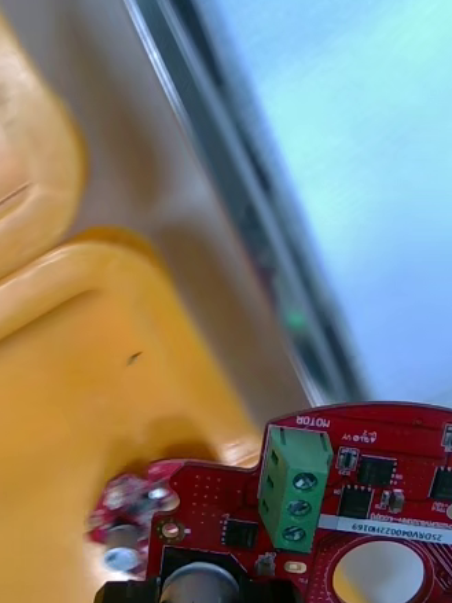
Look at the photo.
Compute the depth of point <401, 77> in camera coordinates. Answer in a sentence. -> In camera coordinates, point <401, 77> has a depth of 21.1 centimetres.
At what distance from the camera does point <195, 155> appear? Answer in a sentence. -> The estimated depth of point <195, 155> from the camera is 21.4 centimetres.
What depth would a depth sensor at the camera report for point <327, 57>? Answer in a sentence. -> Seen from the camera, point <327, 57> lies at a depth of 20.6 centimetres.
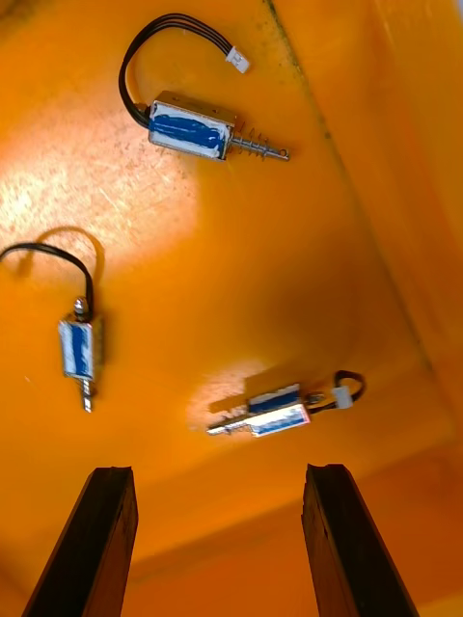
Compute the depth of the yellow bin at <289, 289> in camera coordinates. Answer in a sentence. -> In camera coordinates, the yellow bin at <289, 289> has a depth of 17.3 centimetres.
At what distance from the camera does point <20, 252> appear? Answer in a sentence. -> The estimated depth of point <20, 252> from the camera is 17.1 centimetres.
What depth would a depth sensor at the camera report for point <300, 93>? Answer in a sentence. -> Seen from the camera, point <300, 93> lies at a depth of 14.4 centimetres.
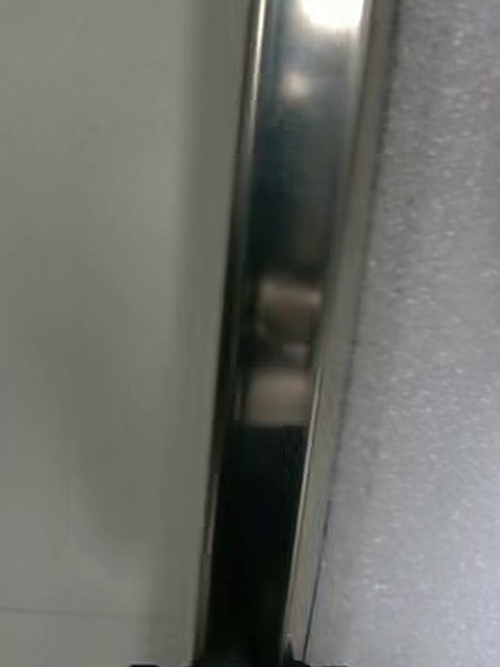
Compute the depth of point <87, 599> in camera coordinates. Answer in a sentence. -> In camera coordinates, point <87, 599> has a depth of 11.7 centimetres.
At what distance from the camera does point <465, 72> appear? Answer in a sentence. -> The estimated depth of point <465, 72> from the camera is 8.5 centimetres.
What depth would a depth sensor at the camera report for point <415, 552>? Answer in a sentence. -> Seen from the camera, point <415, 552> lies at a depth of 10.6 centimetres.
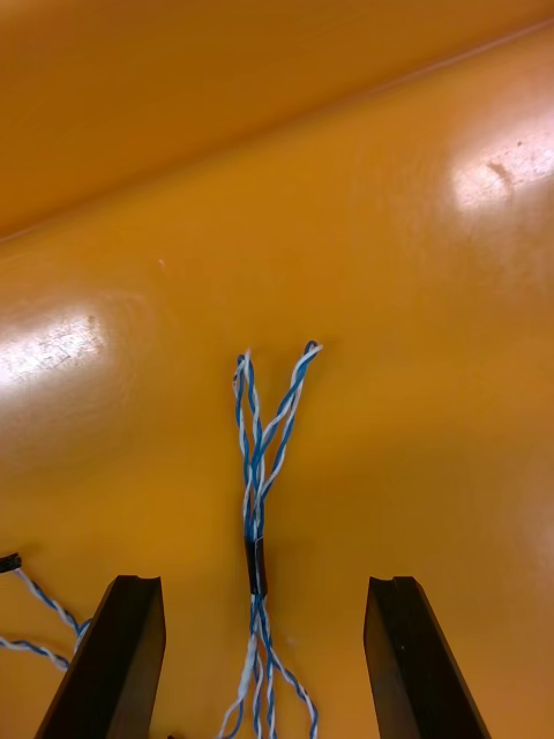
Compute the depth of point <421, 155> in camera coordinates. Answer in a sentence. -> In camera coordinates, point <421, 155> has a depth of 11.8 centimetres.
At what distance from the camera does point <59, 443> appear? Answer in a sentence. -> The estimated depth of point <59, 443> from the camera is 13.3 centimetres.
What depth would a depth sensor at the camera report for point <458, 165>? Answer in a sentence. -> Seen from the camera, point <458, 165> lies at a depth of 11.9 centimetres.
